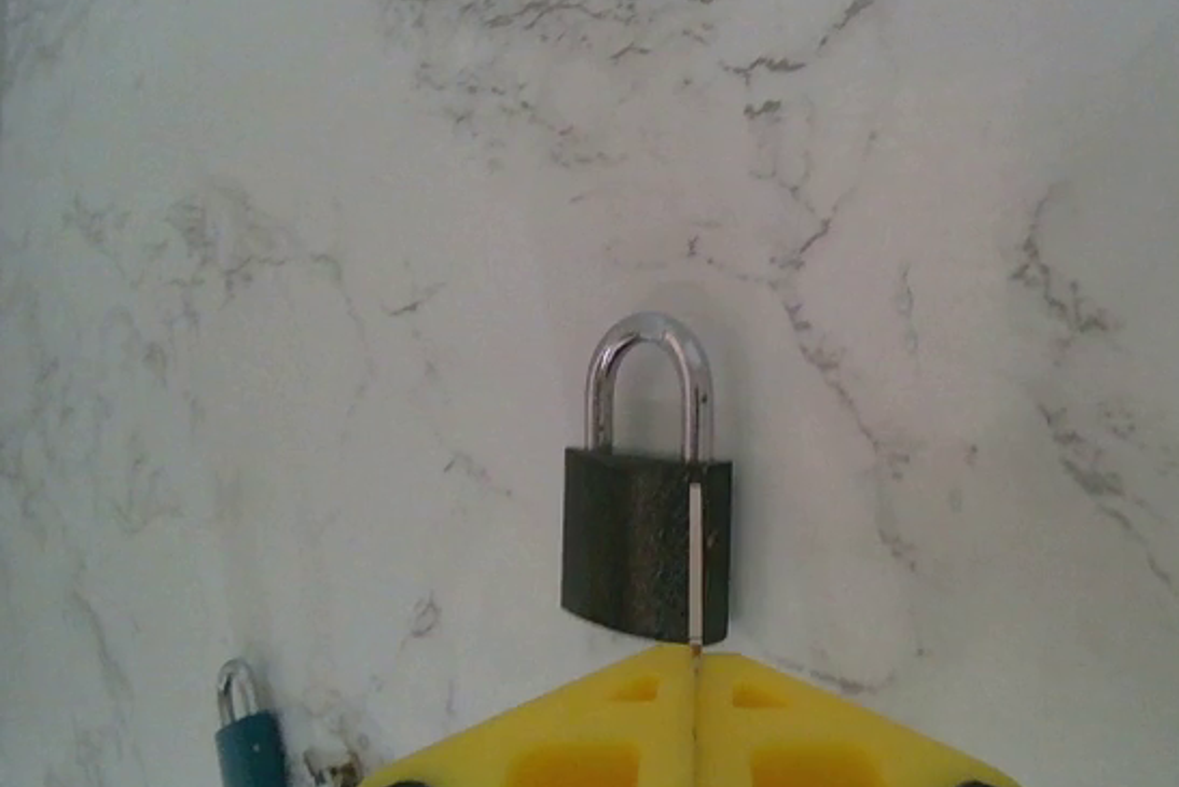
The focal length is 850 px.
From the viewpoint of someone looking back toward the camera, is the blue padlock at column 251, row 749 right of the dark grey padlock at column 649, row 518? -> yes
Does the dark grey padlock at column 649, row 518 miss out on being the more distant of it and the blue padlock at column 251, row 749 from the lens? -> yes
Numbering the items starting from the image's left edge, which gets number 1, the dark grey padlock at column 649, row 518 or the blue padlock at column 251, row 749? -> the blue padlock
